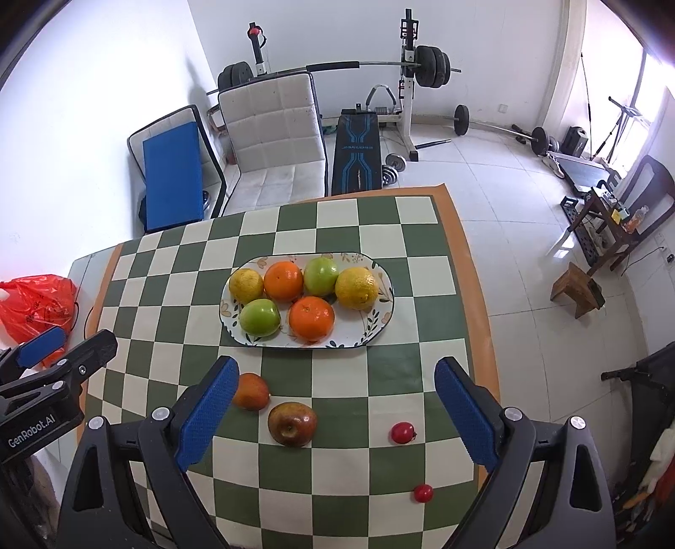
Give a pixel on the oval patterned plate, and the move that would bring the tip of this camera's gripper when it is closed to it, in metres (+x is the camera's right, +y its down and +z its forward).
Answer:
(382, 317), offset (0.065, 0.007, 0.230)

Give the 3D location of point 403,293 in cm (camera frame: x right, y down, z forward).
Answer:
(10.5, 1.1, 39.4)

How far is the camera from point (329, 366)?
35.4cm

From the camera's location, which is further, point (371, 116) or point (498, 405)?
point (371, 116)

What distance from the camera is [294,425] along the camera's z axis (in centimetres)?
27.3

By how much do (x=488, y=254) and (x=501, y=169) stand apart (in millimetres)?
898

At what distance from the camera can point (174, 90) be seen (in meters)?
1.005

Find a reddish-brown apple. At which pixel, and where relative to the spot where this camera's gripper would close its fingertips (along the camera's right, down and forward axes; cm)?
(292, 423), offset (-5.2, 12.5, 14.4)

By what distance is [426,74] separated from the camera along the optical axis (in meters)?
1.133

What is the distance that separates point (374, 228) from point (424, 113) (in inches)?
79.85

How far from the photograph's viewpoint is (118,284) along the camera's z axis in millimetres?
471

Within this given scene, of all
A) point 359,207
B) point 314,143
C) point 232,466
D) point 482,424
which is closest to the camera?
point 482,424

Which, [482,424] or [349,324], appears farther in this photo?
[349,324]

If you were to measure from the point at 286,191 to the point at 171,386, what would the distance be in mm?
807

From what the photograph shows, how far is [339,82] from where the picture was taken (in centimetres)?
152.9

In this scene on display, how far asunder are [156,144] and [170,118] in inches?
4.94

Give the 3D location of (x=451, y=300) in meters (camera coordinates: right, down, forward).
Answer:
(0.182, 0.022, 0.380)

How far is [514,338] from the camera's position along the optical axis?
0.981 meters

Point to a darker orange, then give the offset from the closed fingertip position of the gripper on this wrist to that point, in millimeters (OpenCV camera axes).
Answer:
(253, 392), offset (-105, 99, 172)

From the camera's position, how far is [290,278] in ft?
1.201
